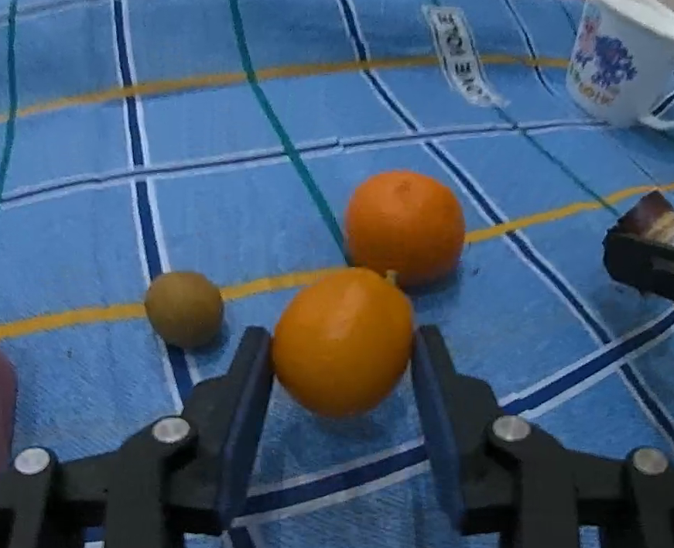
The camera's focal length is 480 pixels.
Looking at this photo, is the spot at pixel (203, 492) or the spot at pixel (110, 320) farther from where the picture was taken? the spot at pixel (110, 320)
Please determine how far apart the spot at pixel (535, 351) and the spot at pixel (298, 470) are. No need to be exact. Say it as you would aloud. ten centimetres
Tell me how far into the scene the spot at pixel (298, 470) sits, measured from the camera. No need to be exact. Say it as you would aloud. thirteen centimetres
